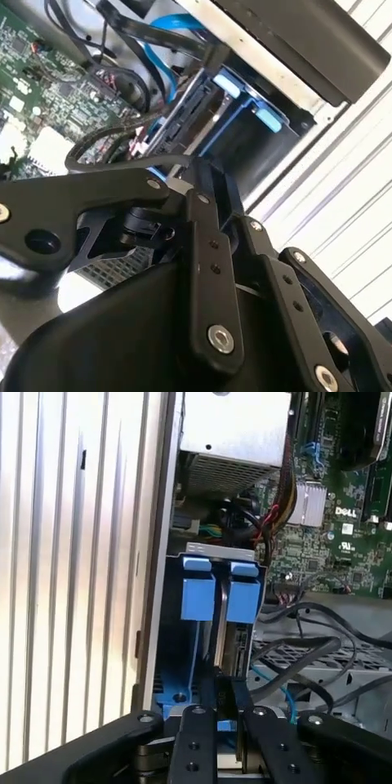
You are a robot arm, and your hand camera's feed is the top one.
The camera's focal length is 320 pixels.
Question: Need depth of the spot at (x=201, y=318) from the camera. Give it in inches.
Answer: It's 2.7 in away.

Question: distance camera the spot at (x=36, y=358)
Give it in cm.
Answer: Estimated at 5.5 cm.

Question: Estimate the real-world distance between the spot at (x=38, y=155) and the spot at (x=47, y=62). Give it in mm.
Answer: I get 95 mm.

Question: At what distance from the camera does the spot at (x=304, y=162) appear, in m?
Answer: The spot at (x=304, y=162) sits about 0.353 m away.

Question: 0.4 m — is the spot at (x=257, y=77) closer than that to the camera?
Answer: Yes

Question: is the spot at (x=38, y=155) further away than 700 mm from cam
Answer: No

